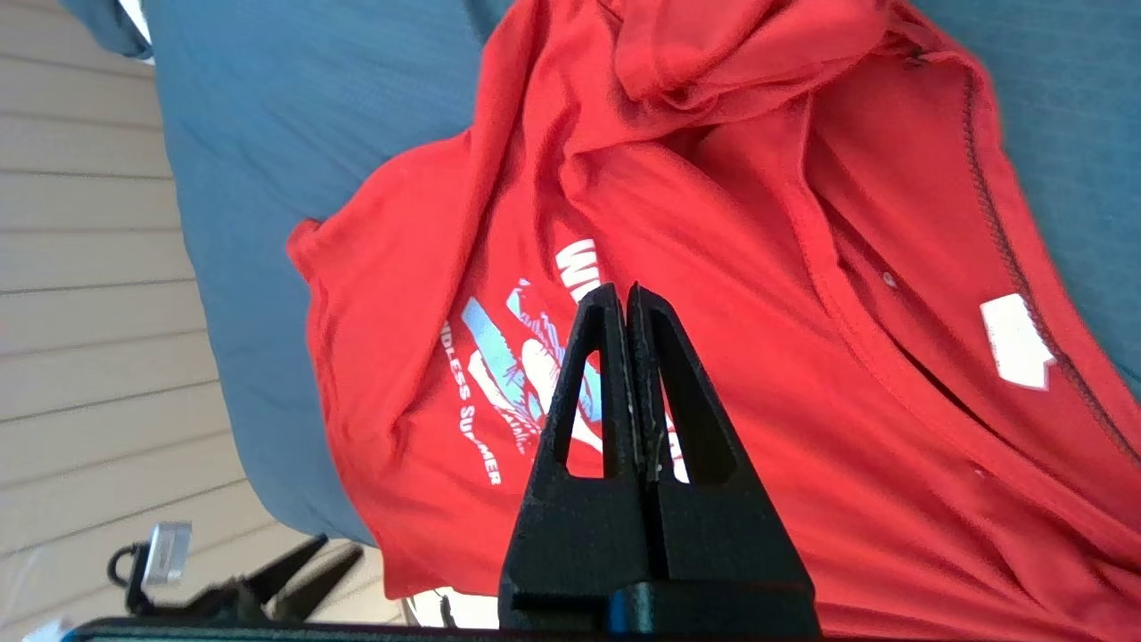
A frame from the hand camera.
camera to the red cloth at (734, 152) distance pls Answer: 0.250m.
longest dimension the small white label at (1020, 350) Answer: 0.034m.
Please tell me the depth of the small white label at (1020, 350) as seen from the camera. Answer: 0.202m.
